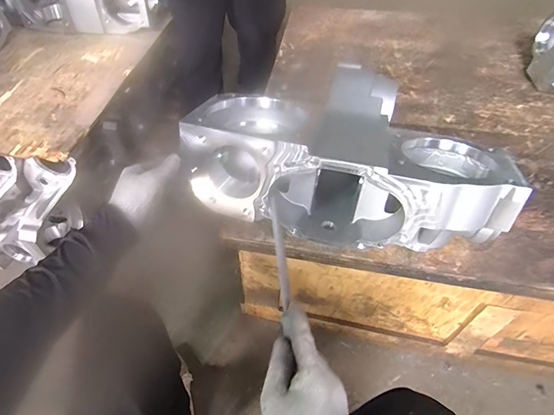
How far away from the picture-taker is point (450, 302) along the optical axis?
803 mm

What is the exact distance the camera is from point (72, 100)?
905 millimetres

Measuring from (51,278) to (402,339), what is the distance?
0.858 m

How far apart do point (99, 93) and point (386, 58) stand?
0.778 metres

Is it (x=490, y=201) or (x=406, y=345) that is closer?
(x=490, y=201)

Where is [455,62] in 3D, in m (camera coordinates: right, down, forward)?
(0.457, -0.375, 0.962)

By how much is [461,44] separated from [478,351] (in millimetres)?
799

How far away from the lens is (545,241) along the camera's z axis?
609 millimetres

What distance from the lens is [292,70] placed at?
0.937 meters

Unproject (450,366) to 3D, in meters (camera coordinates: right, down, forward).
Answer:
(0.437, 0.406, 0.946)

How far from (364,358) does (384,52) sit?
81.9cm

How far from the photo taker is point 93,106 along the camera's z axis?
0.885m

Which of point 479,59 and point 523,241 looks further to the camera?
point 479,59

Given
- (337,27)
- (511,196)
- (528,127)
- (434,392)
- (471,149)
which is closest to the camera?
(511,196)

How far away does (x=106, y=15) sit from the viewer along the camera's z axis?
111.4 centimetres

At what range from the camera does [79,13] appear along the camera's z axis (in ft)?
3.580

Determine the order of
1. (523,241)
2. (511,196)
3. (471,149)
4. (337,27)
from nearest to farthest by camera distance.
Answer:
(511,196)
(471,149)
(523,241)
(337,27)

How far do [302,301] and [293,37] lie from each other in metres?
0.749

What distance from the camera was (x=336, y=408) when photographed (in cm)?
36.7

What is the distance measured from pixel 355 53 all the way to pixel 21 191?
101.4cm

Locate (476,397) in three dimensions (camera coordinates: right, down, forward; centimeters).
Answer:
(47.8, 46.0, 90.4)

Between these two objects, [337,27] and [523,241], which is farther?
[337,27]

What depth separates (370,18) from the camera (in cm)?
111.1
